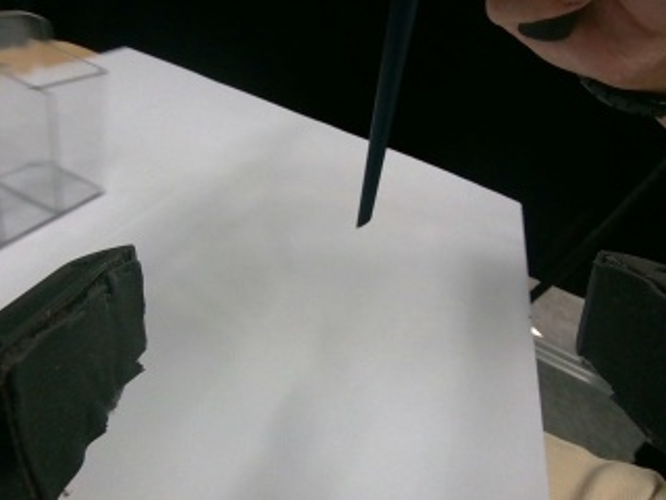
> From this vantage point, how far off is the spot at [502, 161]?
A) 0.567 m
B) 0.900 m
B
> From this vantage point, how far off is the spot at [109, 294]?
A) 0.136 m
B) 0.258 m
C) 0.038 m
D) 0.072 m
D
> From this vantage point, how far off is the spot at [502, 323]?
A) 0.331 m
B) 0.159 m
A
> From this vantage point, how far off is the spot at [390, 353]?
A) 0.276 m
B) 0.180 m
A
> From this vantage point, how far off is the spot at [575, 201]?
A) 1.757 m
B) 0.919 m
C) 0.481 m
B
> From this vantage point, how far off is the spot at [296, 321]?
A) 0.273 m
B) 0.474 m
A
